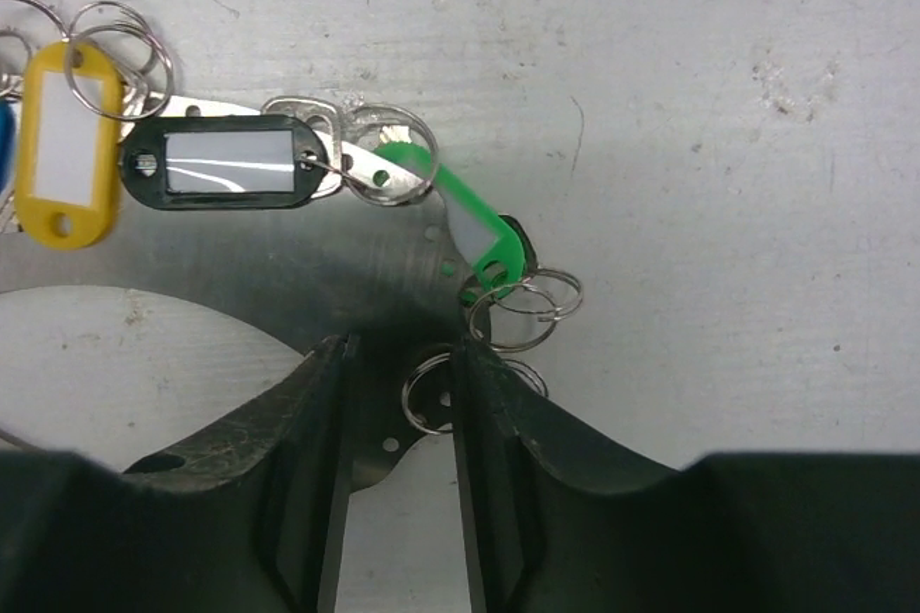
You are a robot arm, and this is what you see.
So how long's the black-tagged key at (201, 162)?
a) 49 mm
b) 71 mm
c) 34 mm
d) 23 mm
a
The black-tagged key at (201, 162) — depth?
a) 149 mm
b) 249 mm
a
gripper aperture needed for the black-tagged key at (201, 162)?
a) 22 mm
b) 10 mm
a
